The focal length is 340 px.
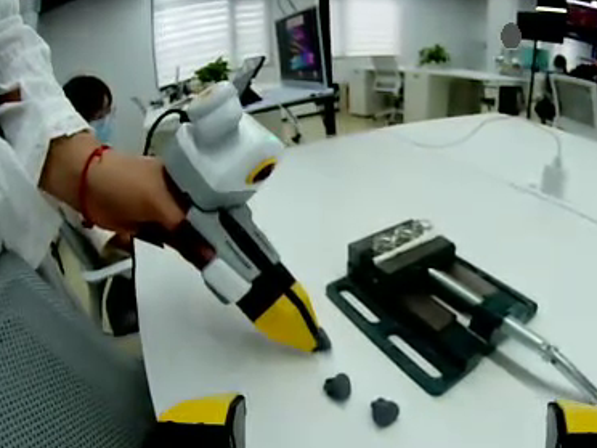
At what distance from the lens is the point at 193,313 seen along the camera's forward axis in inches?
12.57

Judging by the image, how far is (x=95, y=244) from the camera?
0.795 metres

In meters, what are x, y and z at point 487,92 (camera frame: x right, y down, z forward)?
(2.303, -1.744, 3.634)

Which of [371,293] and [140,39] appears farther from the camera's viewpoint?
[140,39]

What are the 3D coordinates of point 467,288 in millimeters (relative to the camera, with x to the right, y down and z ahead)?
(130, 50, 237)

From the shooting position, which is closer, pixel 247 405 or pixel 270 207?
pixel 247 405

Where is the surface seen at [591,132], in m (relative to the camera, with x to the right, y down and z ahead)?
(1.769, -0.622, 1.485)

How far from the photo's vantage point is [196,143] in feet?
0.723

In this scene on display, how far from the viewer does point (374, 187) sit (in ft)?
1.734

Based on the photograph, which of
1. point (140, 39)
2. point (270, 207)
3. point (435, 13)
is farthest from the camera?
point (435, 13)

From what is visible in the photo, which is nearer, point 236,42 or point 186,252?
point 186,252

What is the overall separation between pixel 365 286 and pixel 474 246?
15.3 cm

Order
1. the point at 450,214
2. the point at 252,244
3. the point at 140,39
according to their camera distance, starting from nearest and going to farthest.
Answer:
the point at 252,244, the point at 450,214, the point at 140,39

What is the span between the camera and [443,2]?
4590 mm

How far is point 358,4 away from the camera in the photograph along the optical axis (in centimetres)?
424.1

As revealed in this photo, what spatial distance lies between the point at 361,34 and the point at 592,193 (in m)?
4.878

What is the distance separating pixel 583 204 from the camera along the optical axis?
400 millimetres

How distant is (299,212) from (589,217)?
43.5cm

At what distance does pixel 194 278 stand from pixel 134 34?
4.450 meters

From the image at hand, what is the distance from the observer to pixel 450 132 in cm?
81.2

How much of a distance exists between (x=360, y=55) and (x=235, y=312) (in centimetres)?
505.2

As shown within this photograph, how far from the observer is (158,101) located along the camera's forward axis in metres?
3.069

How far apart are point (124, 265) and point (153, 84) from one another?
386.4 cm
